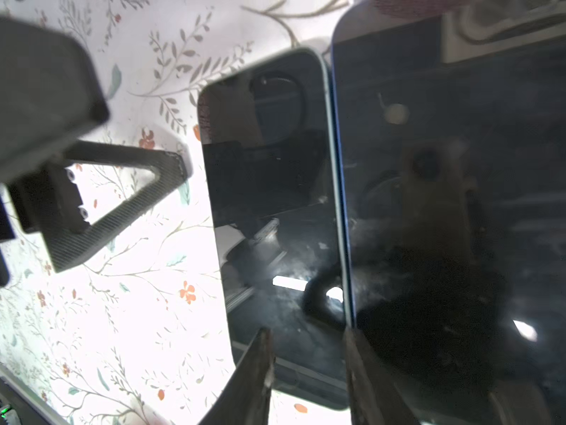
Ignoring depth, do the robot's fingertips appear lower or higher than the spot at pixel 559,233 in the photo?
Lower.
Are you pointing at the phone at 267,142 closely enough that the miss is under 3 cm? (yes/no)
No.
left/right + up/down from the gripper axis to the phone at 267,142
Left 1.9 cm, up 6.5 cm.
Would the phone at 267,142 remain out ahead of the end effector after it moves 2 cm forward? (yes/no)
Yes.
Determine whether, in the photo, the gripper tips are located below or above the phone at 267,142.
Below.
